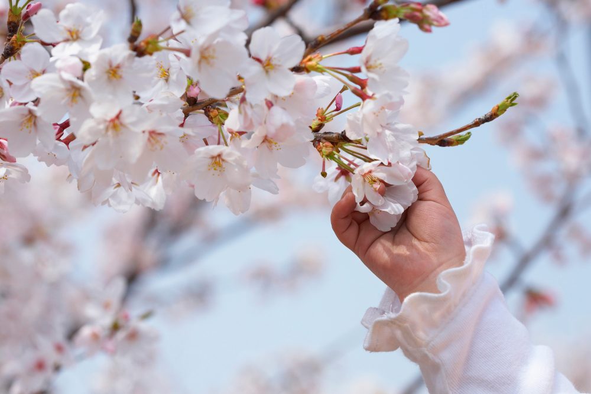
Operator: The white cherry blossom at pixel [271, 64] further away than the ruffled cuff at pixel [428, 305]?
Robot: no
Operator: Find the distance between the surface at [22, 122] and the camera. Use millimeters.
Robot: about 419 mm
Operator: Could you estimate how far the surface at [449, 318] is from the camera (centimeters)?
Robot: about 49.7 cm
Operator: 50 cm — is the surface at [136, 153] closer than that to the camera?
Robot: yes
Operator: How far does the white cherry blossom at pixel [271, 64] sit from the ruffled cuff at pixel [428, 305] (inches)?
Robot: about 6.8 in
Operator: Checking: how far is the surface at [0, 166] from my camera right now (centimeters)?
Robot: about 45.1 cm
